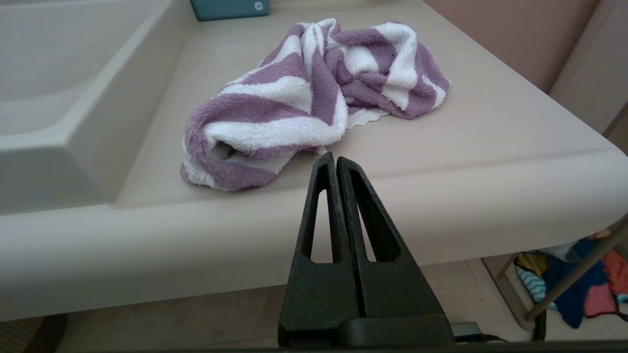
how about the sink at pixel x=59, y=98, is it farther than 8 inches from the camera
yes
Taking 16 inches as the threshold, is the worktop at pixel x=490, y=128 beyond it from the camera?
no
how far away is the spot at x=546, y=133 from the camera in this shot
10.0 inches
Which has the lower depth value, the spot at x=467, y=72 or the spot at x=504, y=163?
the spot at x=504, y=163
How far is the sink at pixel x=59, y=98 located from the worktop at pixel x=490, y=128?
20.6 inches
Tell me the distance from the viewpoint to the towel at pixel x=314, y=98.
9.3 inches
Quick one: depth of the spot at x=5, y=242?
8.1 inches
